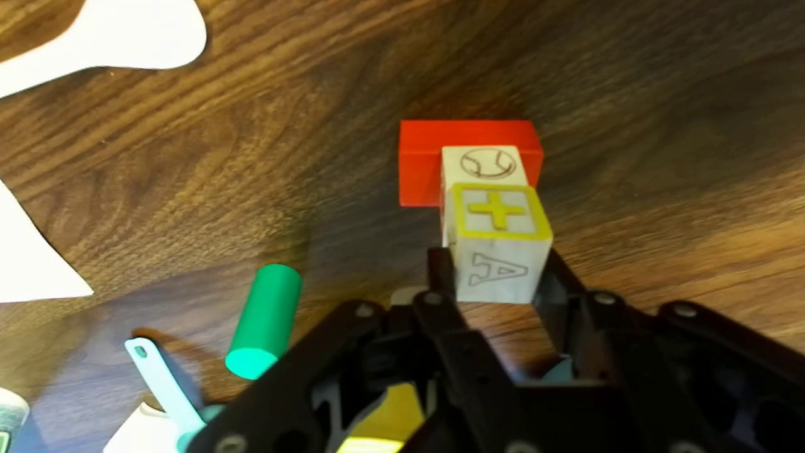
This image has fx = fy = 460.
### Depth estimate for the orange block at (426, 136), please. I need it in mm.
About 198 mm.

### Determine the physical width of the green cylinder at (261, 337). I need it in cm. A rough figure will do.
Close to 3 cm.

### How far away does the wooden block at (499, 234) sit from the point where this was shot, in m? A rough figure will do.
Roughly 0.14 m.

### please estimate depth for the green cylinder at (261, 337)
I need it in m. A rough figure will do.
About 0.23 m.

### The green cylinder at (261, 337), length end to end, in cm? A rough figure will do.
7 cm or so.

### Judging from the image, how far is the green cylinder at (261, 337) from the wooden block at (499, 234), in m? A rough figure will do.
Around 0.15 m.

